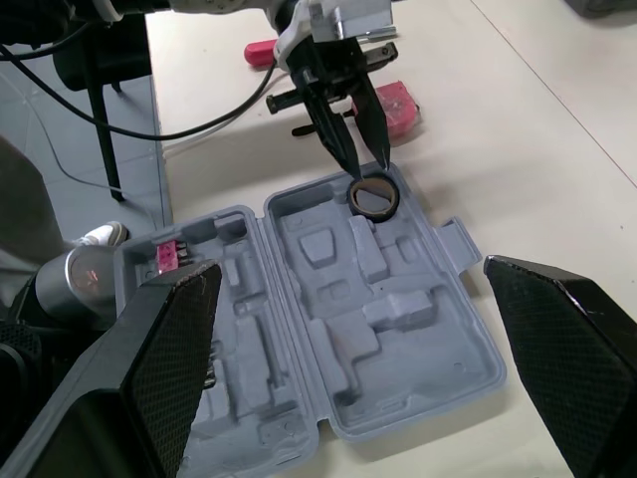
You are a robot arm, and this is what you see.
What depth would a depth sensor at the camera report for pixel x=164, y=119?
~16.2 inches.

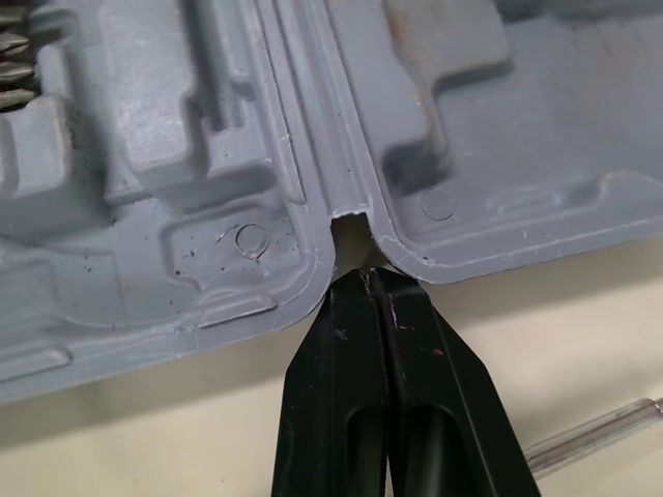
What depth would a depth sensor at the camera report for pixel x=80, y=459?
~3.9 inches.

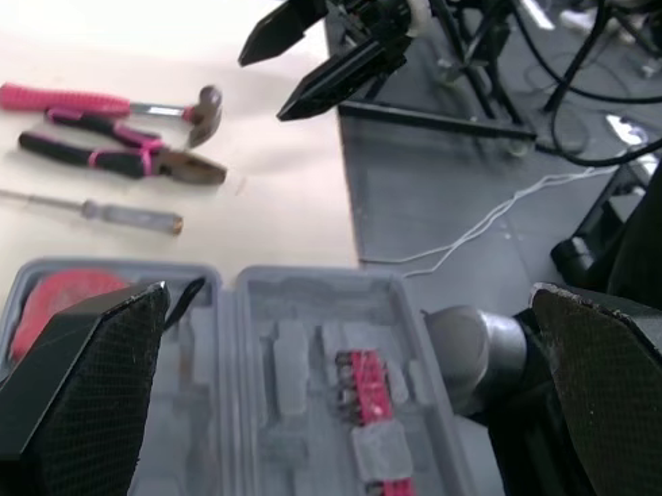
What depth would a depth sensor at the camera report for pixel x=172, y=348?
~11.9 inches.

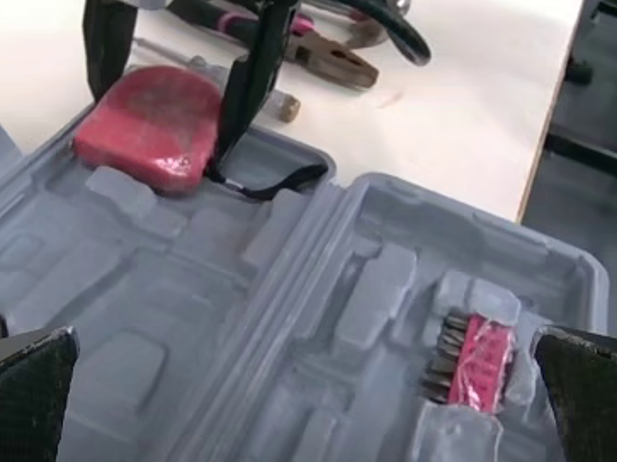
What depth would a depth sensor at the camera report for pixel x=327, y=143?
~14.3 inches.

